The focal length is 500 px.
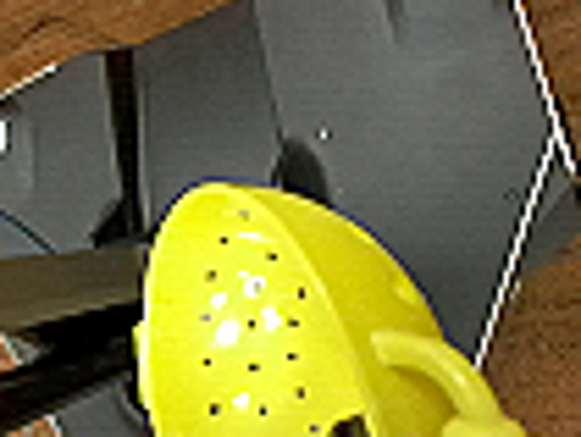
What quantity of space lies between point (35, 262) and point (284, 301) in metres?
0.12

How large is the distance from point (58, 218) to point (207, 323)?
17.52 inches

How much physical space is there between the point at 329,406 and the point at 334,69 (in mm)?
339

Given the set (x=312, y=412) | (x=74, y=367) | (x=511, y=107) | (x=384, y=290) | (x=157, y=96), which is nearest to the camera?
(x=384, y=290)

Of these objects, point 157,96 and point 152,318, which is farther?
point 157,96

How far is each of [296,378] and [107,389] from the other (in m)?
0.42

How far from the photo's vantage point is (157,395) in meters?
0.21

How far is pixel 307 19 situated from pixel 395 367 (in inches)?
16.38

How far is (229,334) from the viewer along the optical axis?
0.21 m

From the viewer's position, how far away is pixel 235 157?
530mm

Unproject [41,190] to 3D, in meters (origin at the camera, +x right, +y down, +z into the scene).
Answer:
(-0.285, -0.032, 0.611)

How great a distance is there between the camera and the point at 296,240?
0.14 m

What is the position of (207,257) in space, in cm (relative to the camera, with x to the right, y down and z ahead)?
(-3.3, 1.6, 21.0)

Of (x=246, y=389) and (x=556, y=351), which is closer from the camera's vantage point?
(x=246, y=389)

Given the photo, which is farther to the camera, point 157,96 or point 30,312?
point 157,96

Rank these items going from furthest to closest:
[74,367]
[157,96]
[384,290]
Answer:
[157,96], [74,367], [384,290]

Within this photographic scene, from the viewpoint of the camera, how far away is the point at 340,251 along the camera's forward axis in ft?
0.48

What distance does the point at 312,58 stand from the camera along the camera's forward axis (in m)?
0.47

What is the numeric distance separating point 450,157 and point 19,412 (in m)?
0.33

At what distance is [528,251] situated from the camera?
0.41m

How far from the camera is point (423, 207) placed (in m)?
0.40

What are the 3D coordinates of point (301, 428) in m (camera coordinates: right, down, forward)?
(0.005, 0.081, 0.192)

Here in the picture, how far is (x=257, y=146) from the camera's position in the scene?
0.52m
